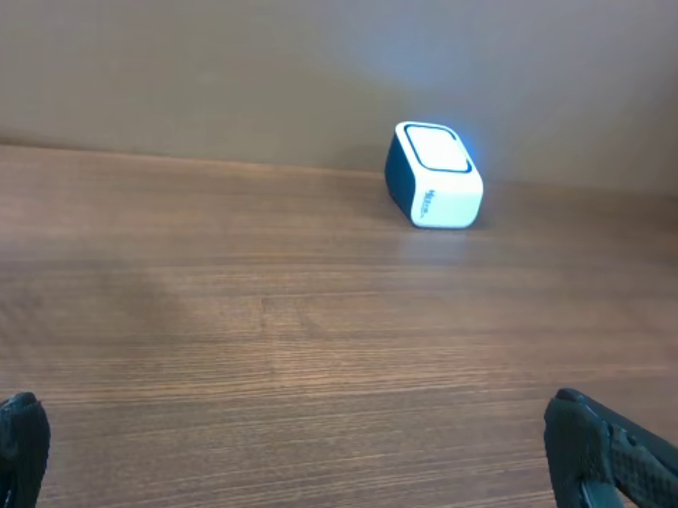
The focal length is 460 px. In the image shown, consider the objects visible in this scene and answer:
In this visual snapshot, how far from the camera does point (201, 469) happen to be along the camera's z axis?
245 millimetres

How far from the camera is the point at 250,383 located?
0.30 metres

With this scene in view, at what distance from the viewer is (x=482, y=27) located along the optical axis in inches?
22.98

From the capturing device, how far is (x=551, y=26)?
60.5 cm

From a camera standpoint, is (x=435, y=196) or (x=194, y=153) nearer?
(x=435, y=196)

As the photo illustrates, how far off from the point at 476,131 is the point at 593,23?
19.3 cm

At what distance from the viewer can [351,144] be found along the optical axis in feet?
2.06

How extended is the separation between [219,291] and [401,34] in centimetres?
39.6

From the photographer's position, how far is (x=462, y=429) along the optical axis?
0.31 meters

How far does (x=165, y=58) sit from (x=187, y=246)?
0.24 metres

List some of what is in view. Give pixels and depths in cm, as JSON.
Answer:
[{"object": "scanner", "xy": [434, 174], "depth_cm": 52.1}]

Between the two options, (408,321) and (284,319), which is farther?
(408,321)

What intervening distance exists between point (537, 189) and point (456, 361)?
45.6 cm

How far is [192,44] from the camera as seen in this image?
51.1 centimetres

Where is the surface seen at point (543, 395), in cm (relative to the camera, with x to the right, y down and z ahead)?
(15.1, 10.6, 35.0)

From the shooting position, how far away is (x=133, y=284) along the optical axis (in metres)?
0.36

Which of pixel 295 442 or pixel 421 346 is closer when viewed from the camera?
pixel 295 442

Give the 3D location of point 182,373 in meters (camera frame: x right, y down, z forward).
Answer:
(-0.103, 0.079, 0.295)
